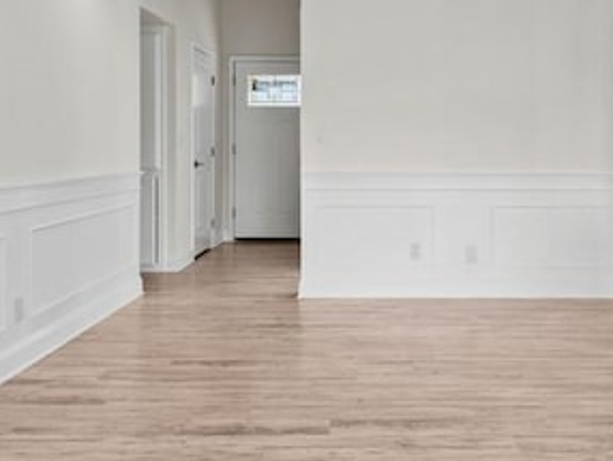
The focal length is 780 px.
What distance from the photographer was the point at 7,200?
140 inches

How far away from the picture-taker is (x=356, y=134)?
532 centimetres

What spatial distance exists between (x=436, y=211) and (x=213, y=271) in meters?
2.23

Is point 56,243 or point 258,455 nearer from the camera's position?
point 258,455

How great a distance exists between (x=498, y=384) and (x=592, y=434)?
2.07 ft

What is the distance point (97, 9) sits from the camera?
465 centimetres

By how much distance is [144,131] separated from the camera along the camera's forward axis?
6.62 m

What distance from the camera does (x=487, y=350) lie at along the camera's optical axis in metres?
3.94

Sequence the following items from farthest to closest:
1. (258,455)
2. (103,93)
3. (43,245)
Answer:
(103,93)
(43,245)
(258,455)

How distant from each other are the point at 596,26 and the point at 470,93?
0.97m

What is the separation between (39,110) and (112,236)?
4.30ft

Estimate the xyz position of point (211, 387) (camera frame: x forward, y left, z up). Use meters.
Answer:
(3.43, 0.40, -0.66)

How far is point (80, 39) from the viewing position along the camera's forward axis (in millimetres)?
4400

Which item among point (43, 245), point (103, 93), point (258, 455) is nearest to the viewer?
point (258, 455)

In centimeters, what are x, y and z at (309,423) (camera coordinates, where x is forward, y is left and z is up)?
(295, -2, -71)

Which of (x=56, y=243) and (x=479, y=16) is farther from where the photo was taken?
(x=479, y=16)

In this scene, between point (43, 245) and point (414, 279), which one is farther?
point (414, 279)

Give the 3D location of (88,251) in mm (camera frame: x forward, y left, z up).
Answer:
(4630, 1256, -114)

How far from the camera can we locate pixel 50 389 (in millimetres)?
3464

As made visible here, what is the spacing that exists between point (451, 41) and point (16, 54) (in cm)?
285

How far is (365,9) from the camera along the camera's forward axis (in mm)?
5218

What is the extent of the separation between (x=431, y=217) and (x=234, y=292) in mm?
1525

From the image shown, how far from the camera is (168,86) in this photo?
6.63 metres
